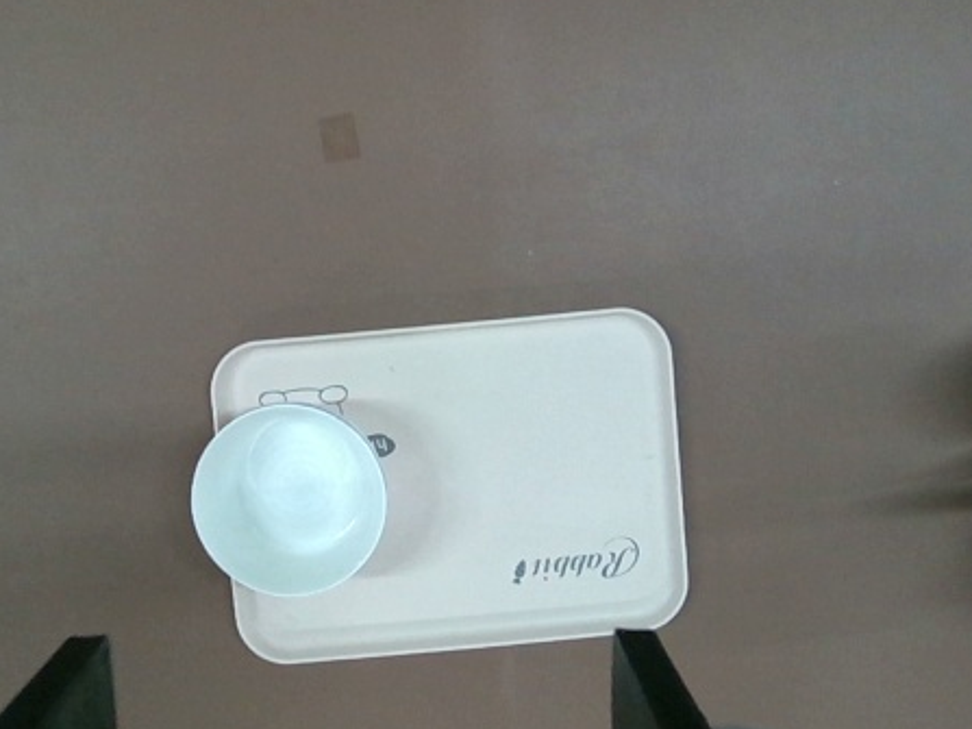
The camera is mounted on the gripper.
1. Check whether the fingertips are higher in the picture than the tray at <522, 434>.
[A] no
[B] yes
[A]
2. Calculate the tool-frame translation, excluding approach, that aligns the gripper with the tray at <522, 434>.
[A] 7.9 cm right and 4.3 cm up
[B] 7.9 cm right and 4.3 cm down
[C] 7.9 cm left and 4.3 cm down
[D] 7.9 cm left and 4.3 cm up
[B]
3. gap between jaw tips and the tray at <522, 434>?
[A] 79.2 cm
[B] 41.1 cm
[B]
